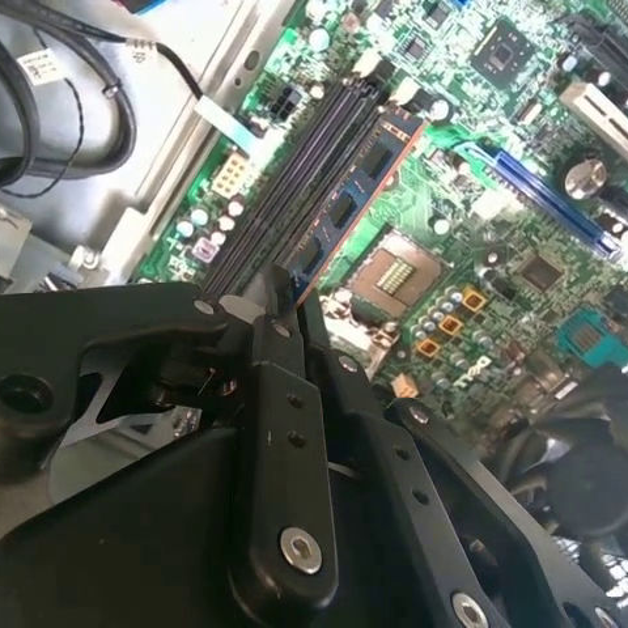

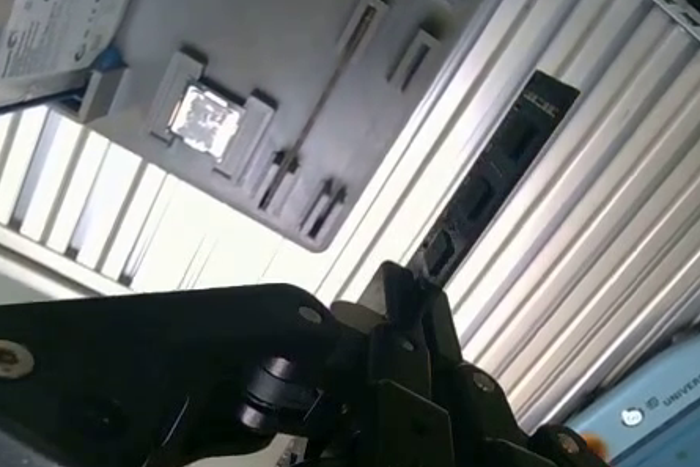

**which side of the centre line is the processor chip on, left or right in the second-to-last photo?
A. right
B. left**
A

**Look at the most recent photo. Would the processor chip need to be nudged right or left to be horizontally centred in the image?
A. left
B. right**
B

